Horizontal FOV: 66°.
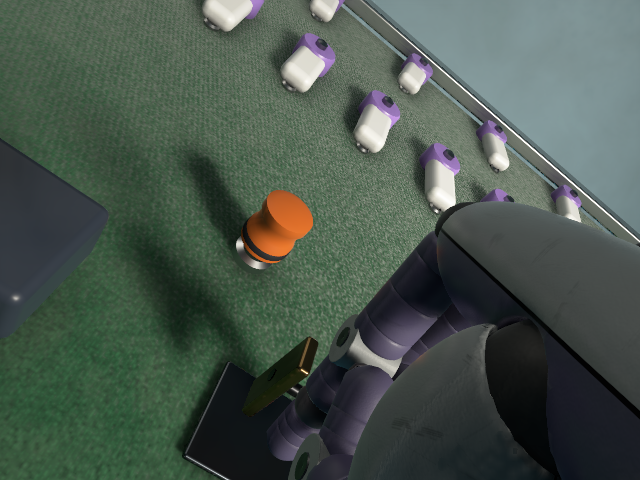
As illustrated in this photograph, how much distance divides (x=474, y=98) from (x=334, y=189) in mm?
733

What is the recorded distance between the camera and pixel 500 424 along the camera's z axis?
0.242 ft

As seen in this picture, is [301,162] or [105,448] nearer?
[105,448]

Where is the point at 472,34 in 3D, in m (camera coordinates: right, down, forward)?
(0.620, -0.835, 1.990)

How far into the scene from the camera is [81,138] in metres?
0.48

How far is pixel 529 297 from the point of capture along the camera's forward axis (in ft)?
0.27

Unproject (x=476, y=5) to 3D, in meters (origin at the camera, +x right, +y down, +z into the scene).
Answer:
(0.615, -0.921, 1.925)

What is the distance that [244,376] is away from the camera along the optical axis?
42.2 cm

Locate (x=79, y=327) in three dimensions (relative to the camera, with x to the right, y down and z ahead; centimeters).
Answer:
(-18.4, 6.7, 37.4)

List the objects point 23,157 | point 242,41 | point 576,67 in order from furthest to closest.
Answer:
point 576,67
point 242,41
point 23,157

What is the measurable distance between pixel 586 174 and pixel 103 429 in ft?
7.76

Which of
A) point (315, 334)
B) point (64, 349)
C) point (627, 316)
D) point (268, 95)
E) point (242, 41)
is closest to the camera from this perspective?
point (627, 316)

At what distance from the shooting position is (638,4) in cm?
180.2

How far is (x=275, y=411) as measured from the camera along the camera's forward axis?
0.42 m

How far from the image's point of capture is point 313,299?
54.0cm

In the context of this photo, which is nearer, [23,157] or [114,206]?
[23,157]

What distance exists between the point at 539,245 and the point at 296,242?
494 mm

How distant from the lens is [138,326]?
40.2 centimetres

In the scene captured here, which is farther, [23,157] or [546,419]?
[23,157]

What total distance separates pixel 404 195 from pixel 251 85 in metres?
0.30

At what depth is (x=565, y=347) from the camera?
6.9cm

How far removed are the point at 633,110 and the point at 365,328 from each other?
233.6 centimetres

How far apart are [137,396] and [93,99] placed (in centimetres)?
32.6
